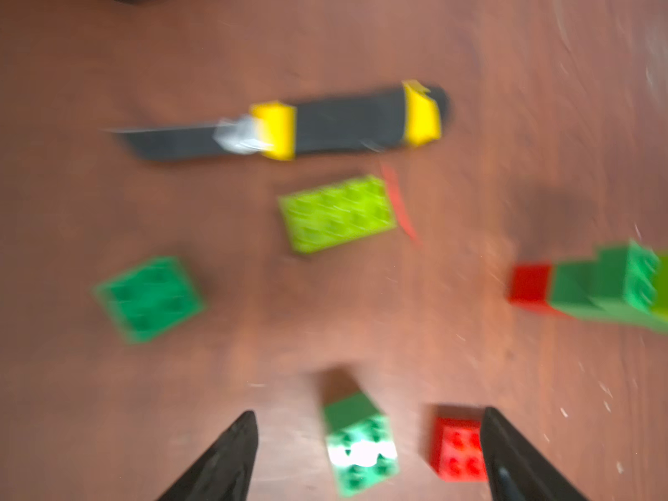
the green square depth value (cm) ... 15
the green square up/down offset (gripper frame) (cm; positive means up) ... -6
